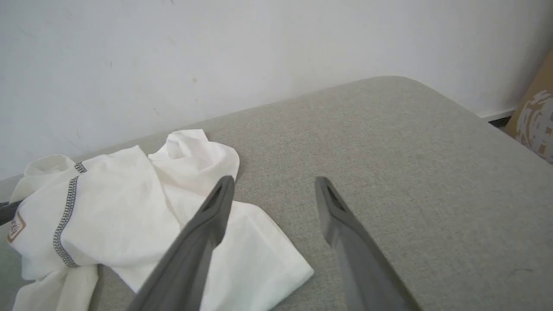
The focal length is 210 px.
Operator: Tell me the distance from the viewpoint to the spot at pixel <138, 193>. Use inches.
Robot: ~8.9 in
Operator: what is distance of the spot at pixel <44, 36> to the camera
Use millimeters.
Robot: ~391 mm
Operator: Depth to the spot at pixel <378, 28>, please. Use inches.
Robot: ~18.6 in
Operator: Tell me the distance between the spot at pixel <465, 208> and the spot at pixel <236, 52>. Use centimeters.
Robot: ~46.9 cm
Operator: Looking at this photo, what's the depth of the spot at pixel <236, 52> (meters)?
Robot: ~0.465 m
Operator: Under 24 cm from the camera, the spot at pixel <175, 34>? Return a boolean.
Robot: false
